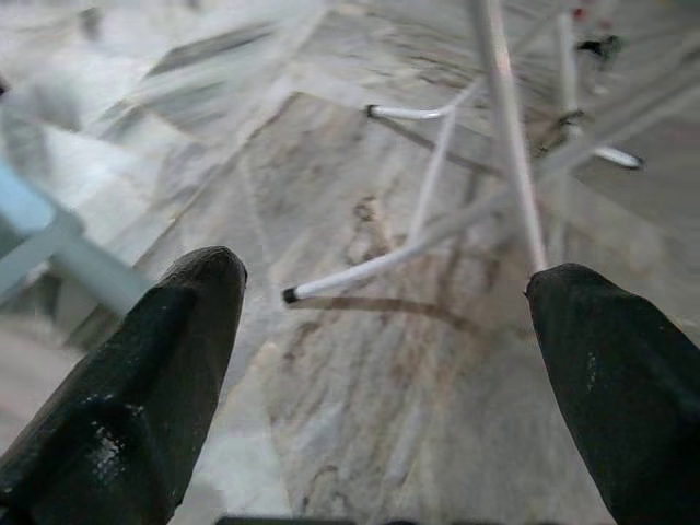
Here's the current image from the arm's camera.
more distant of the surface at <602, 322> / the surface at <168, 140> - the surface at <168, 140>
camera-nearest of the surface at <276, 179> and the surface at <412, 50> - the surface at <276, 179>
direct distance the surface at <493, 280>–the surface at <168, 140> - 70cm
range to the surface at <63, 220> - 56cm
